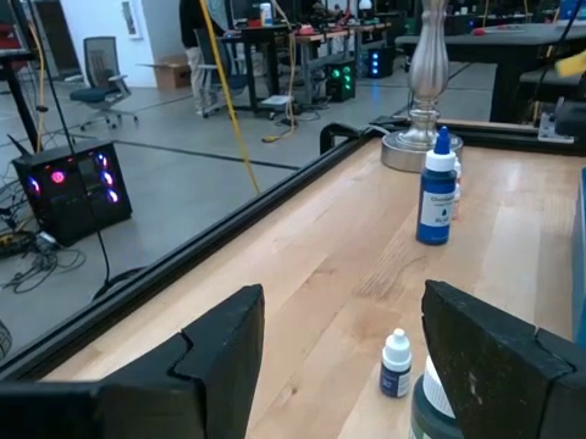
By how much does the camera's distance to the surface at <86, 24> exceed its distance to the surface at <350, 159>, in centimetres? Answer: Estimated 339.9 centimeters.
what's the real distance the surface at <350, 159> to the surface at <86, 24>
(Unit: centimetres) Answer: My estimate is 446.0 centimeters.
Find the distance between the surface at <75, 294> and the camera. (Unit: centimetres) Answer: Close to 152.1 centimeters.
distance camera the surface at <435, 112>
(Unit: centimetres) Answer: Maybe 59.0 centimeters.
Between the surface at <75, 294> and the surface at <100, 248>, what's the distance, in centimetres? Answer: Just about 33.9 centimeters.
